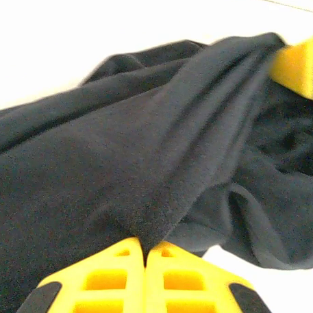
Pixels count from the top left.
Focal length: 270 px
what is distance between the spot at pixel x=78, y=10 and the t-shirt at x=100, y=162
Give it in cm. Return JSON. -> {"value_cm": 20.6}
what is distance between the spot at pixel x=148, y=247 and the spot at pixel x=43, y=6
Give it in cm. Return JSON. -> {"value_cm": 28.0}
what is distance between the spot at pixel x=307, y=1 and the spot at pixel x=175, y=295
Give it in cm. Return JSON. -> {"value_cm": 50.8}
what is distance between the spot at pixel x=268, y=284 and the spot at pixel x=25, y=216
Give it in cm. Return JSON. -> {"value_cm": 22.1}
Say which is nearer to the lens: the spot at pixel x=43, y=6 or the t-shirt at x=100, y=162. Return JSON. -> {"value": "t-shirt at x=100, y=162"}
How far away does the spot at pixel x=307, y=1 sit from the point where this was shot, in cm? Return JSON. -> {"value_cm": 42.4}
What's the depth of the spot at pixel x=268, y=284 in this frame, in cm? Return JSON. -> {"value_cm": 25.2}
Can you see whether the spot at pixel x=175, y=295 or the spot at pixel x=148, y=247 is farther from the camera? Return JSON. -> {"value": "spot at pixel x=148, y=247"}
